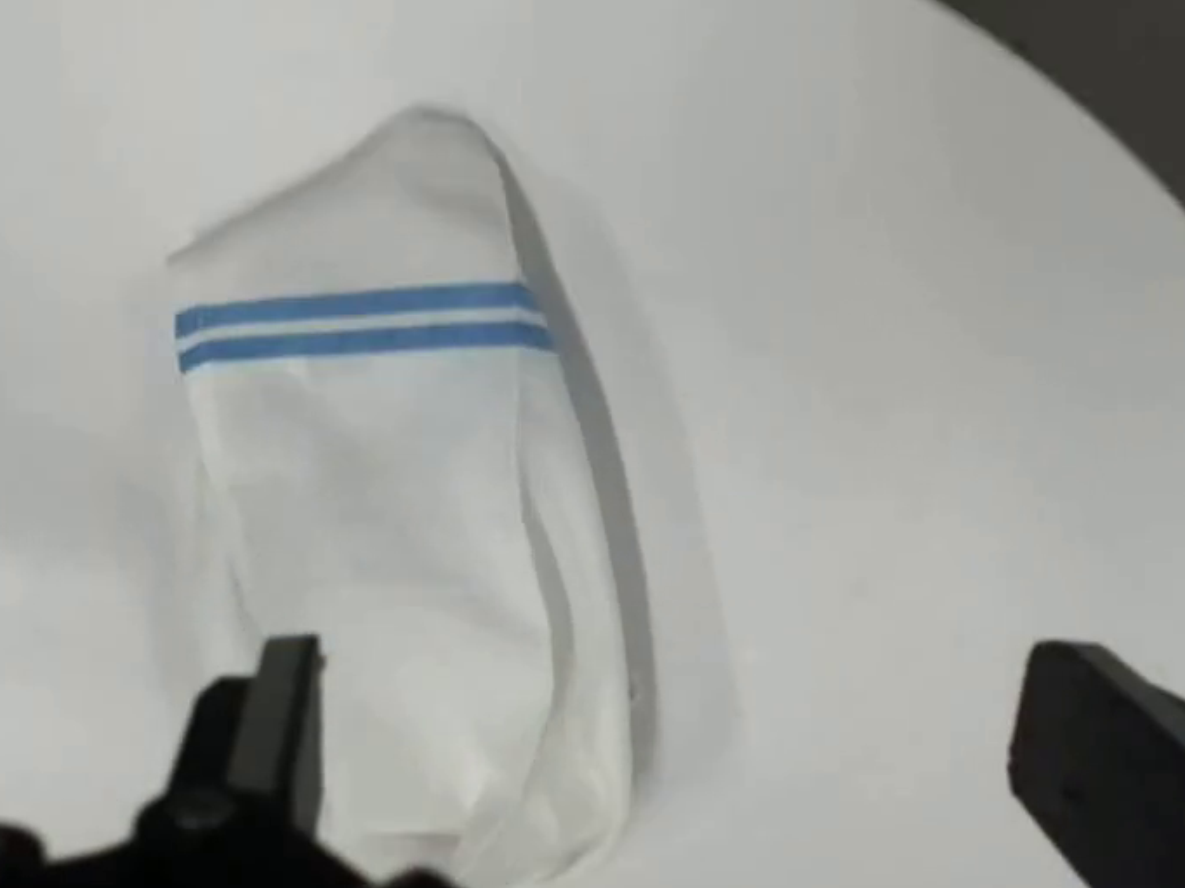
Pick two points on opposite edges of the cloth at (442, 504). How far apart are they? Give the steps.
Real span ~ 17.6 cm
Edges: (209, 560), (622, 462)
Span in pixels = sqrt((622 - 209)**2 + (560 - 462)**2) = 424 px
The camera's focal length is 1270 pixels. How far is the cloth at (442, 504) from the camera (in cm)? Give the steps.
Distance = focal length * real span / span in pixels = 1270 * 17.6 / 424 = 52.7 cm
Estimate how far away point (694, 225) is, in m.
0.49
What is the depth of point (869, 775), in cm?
57.4
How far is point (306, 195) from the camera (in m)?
0.49
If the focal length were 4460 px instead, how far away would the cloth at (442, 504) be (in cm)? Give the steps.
Distance = focal length * real span / span in pixels = 4460 * 17.6 / 424 = 185.1 cm
